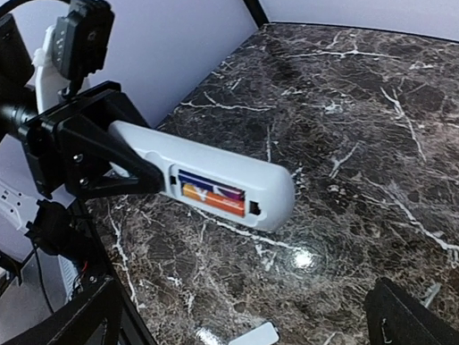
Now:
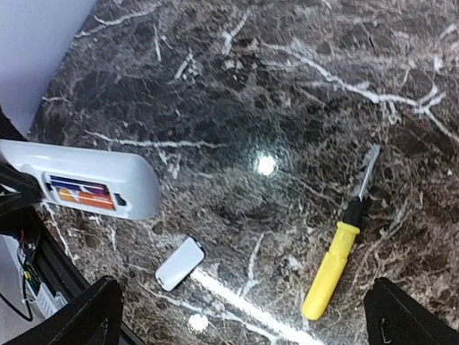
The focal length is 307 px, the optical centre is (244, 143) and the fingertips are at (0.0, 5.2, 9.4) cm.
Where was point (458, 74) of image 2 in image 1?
out of view
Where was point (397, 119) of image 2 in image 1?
[458, 265]
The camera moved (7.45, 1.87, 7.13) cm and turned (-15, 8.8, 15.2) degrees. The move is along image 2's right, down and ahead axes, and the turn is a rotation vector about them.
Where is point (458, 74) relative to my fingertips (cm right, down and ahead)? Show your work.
Match in image 1: out of view, so can't triangulate
Depth ≈ 22.2 cm
Right of the camera ≈ 19.1 cm
Down from the camera ≈ -6.1 cm
From the fingertips = (right, down, depth) − fingertips = (19.1, -6.1, 22.2) − (0.0, 5.2, 9.4) = (19.1, -11.3, 12.8) cm
Would the fingertips close on that exact spot? no
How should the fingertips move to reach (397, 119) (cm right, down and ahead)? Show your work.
Match in image 1: (458, 265)
Lens distortion: too large to triangulate
Depth ≈ 23.9 cm
Right of the camera ≈ 13.1 cm
Down from the camera ≈ -2.0 cm
From the fingertips = (right, down, depth) − fingertips = (13.1, -2.0, 23.9) − (0.0, 5.2, 9.4) = (13.1, -7.2, 14.5) cm
Would the fingertips close on that exact spot? no
